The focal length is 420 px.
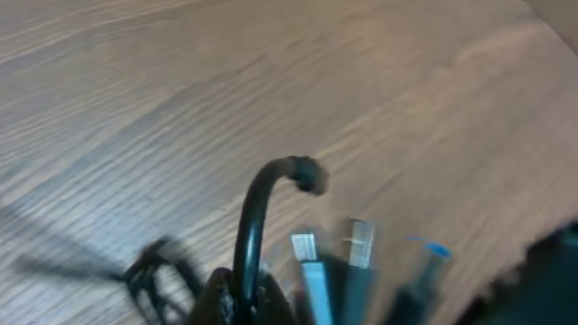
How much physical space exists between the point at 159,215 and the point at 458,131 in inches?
14.70

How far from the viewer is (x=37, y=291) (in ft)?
0.96

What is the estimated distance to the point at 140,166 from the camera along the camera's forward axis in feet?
1.18

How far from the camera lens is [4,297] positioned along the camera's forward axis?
283 mm

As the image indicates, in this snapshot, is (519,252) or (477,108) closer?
(519,252)

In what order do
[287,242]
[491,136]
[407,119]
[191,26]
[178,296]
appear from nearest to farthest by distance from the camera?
[178,296] → [287,242] → [191,26] → [407,119] → [491,136]

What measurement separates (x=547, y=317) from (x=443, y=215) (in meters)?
0.36

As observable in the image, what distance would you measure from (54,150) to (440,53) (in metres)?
0.49

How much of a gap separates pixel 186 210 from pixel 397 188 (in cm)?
22.6

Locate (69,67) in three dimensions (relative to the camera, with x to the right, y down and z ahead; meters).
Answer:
(-0.205, -0.089, 0.367)

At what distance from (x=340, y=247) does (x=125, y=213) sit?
0.20 metres

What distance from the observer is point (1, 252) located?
0.29 meters

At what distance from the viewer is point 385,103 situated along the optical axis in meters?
0.50

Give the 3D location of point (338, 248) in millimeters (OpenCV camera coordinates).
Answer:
(45, 81, 403)

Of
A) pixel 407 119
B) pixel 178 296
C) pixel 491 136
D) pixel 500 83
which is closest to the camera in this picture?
pixel 178 296

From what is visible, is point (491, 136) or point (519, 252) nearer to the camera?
point (519, 252)

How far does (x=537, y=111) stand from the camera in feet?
1.98

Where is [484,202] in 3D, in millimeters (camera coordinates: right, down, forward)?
(220, 45, 497)

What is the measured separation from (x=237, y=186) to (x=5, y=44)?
25.0cm

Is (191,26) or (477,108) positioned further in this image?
(477,108)

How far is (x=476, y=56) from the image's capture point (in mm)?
602

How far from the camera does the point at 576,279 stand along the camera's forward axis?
0.398 feet

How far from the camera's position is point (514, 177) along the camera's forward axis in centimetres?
53.3
